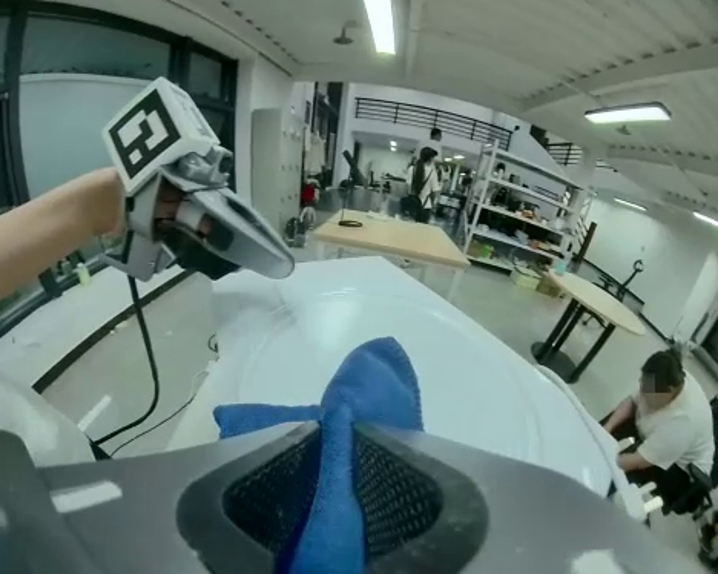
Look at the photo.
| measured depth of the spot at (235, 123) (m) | 2.493 |
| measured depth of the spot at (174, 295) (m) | 1.852 |
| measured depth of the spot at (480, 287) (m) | 2.973 |
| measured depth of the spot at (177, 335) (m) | 1.457 |
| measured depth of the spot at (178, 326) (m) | 1.540 |
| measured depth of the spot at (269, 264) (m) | 0.185 |
